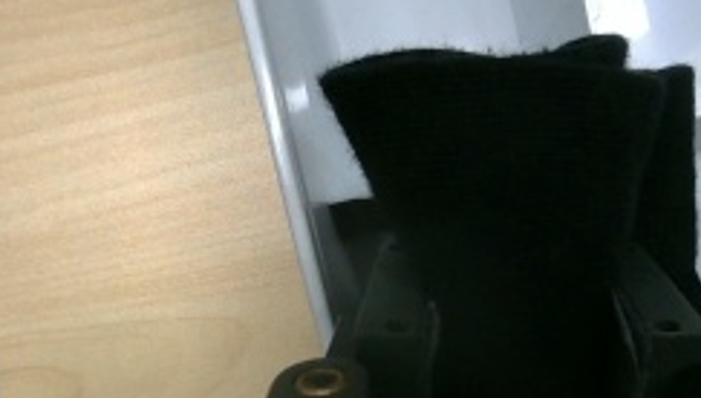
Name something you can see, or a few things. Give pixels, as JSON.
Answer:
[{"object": "cloth", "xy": [514, 186]}]

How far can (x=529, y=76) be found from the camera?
7.2 centimetres

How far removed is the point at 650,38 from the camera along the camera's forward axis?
0.561ft

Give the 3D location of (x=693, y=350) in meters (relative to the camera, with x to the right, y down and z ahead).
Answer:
(0.041, 0.018, 0.069)

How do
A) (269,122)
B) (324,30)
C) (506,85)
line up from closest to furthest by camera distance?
1. (506,85)
2. (269,122)
3. (324,30)

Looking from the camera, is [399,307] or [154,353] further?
[154,353]

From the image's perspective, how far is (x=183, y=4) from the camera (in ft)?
0.59

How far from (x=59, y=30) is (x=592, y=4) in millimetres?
144

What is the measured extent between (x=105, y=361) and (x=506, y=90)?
0.15 metres

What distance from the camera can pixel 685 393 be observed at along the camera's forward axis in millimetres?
68

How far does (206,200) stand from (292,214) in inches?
3.34

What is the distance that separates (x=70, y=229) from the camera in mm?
181

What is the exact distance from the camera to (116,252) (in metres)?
0.18

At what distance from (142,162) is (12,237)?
4.0 centimetres

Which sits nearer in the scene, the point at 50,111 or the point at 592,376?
the point at 592,376

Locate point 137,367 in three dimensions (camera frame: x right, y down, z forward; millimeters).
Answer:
(-58, 47, 180)

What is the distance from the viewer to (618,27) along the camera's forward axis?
0.17m

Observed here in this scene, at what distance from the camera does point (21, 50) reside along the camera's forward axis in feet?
0.59
